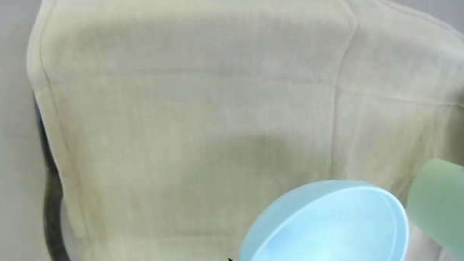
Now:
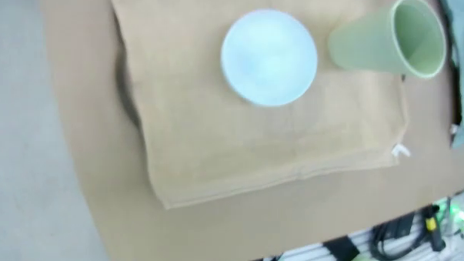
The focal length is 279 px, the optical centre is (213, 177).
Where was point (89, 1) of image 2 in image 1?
[18, 72]
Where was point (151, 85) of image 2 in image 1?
[129, 241]
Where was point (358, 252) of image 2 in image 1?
out of view
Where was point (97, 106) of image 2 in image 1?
[44, 259]
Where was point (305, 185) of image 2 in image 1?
out of view
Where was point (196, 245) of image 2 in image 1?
out of view
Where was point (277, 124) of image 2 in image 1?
out of view
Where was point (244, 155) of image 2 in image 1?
out of view
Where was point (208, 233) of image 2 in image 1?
out of view
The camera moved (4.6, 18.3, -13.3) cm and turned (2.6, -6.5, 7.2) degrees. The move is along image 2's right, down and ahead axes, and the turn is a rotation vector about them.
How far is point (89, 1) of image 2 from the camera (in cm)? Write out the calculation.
Same point in image 1: (18, 72)
Lens distortion: too large to triangulate
Depth by eye: about 28.7 cm
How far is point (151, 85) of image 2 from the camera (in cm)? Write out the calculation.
Same point in image 1: (129, 241)
Lens distortion: too large to triangulate
Depth by eye: about 33.8 cm
